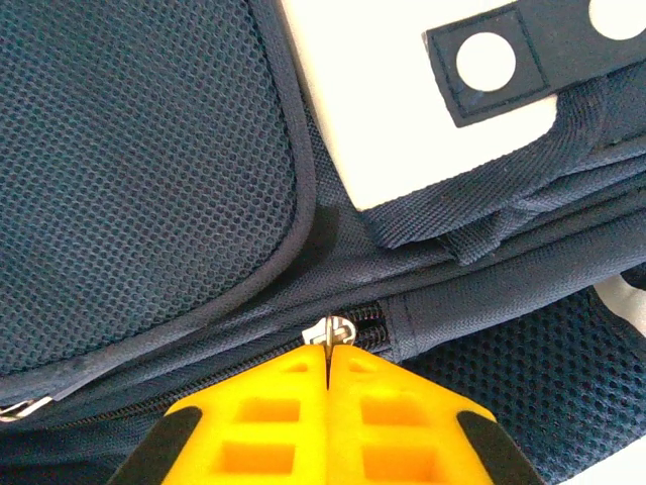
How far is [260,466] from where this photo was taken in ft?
0.203

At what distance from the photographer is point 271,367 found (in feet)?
0.254

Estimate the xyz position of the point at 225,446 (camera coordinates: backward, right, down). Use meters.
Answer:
(-0.059, -0.014, 0.031)

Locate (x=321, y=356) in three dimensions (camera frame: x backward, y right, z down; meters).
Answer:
(-0.082, 0.000, 0.024)

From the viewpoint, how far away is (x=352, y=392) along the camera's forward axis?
69 millimetres

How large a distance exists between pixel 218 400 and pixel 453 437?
3.8cm

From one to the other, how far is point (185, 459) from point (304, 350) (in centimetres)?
3.6

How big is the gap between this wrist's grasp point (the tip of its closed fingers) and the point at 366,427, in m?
0.036

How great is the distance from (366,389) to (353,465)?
0.020 m

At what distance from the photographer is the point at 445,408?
6.4 centimetres

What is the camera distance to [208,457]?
5.4 cm

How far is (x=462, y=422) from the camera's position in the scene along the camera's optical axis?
60mm

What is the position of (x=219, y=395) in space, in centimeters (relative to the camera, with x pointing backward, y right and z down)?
(-6.8, -1.8, 2.7)

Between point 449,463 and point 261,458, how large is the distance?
28 mm

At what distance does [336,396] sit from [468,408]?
0.022 meters

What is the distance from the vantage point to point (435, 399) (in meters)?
0.066

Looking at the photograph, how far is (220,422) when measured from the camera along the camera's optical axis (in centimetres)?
6.0

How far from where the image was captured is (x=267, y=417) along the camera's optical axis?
7.2 cm

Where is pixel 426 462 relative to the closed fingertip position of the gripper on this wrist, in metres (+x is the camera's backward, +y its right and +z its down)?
(0.035, 0.015, 0.004)

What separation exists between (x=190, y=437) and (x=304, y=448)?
1.7cm
